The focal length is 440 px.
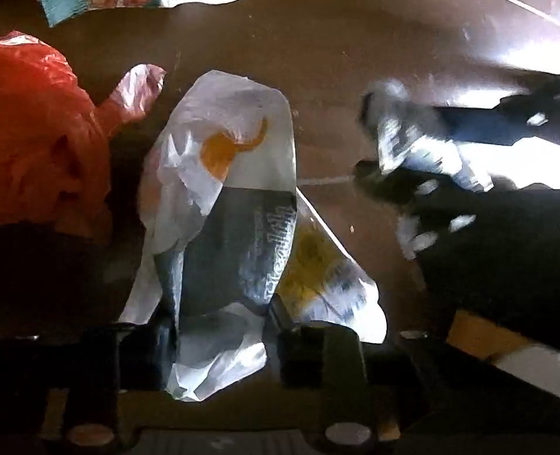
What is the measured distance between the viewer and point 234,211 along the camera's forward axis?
0.152 metres

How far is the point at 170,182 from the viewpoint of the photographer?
0.138 m

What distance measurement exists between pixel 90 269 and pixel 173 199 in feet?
0.355

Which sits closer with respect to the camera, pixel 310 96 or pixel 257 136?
pixel 257 136

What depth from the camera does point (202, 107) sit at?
6.15 inches

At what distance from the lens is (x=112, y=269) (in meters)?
0.222

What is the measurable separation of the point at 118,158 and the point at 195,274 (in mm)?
99

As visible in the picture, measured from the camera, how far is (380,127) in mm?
177

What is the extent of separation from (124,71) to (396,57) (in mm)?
174

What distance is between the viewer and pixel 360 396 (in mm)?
74

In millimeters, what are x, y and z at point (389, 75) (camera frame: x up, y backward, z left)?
(98, -269, -74)

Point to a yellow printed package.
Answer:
(318, 262)

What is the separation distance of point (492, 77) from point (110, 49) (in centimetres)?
29.9

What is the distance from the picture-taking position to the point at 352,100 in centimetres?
26.1

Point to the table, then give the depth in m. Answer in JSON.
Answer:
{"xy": [342, 16], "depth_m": 0.241}

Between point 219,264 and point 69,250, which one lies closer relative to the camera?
point 219,264

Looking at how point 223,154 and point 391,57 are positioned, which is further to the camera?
point 391,57

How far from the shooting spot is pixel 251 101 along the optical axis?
16.3 cm

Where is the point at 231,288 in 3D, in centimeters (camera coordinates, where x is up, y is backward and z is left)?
(-2.1, -14.9, 1.6)
